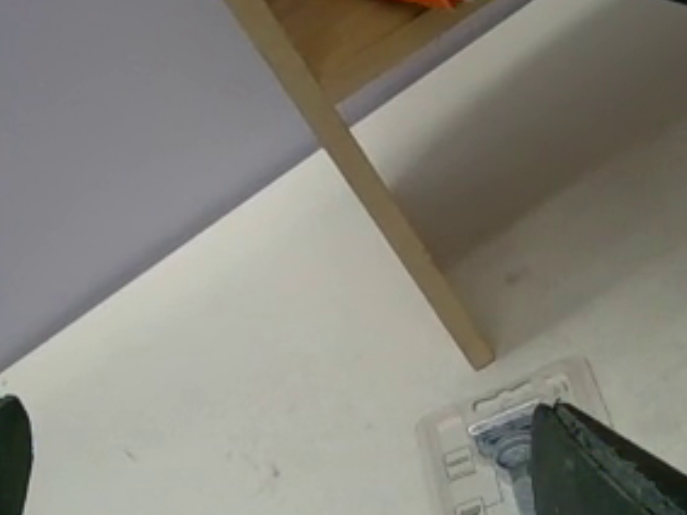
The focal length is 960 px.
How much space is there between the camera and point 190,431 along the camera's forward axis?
650 mm

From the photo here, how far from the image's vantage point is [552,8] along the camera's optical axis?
0.768 meters

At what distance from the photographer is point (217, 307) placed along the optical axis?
28.67 inches

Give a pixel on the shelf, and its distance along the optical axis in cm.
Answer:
(275, 30), 40.5 cm

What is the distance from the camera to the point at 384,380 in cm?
59.3

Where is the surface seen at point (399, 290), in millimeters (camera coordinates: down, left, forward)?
(22, -37, 642)

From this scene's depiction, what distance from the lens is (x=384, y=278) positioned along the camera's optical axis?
65.6 centimetres

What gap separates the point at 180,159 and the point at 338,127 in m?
0.355

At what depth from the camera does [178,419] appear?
66.4 cm

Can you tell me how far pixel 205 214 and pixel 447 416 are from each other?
1.110ft

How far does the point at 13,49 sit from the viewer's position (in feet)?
2.233

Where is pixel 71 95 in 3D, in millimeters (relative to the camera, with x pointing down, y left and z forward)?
(-120, 203, 713)

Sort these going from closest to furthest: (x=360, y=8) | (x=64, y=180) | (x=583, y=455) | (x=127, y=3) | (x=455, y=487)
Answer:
1. (x=583, y=455)
2. (x=360, y=8)
3. (x=455, y=487)
4. (x=127, y=3)
5. (x=64, y=180)

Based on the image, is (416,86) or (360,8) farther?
(416,86)

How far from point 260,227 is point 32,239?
18.5 cm

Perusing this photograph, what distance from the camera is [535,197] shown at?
63.5 centimetres

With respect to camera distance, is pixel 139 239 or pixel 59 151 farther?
pixel 139 239

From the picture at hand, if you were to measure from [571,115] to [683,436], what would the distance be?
10.85 inches
